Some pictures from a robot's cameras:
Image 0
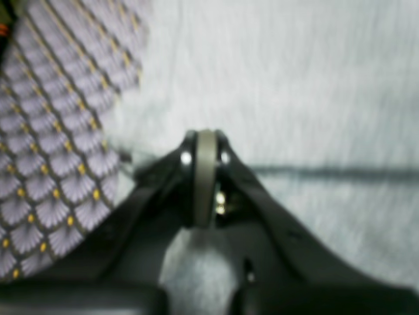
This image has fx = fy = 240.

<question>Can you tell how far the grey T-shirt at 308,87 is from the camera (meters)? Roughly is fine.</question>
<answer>roughly 0.14m</answer>
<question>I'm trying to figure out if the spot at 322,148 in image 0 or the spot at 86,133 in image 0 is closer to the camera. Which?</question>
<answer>the spot at 322,148 in image 0</answer>
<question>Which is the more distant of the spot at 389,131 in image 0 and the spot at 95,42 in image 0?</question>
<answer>the spot at 95,42 in image 0</answer>
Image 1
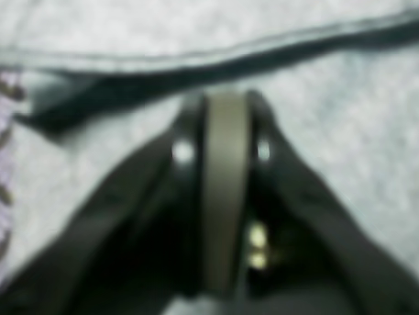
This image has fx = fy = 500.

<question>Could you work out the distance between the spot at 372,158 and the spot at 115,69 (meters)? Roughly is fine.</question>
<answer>roughly 0.08m</answer>
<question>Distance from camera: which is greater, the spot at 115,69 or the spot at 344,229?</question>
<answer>the spot at 115,69</answer>
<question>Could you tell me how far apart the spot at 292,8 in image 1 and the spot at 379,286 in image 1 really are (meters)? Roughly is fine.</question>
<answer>roughly 0.09m</answer>
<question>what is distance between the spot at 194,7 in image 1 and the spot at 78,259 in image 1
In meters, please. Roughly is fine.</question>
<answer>roughly 0.09m</answer>
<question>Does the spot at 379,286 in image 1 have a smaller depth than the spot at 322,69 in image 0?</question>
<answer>yes</answer>
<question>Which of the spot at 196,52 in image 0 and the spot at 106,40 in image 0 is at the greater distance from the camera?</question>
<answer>the spot at 106,40 in image 0</answer>
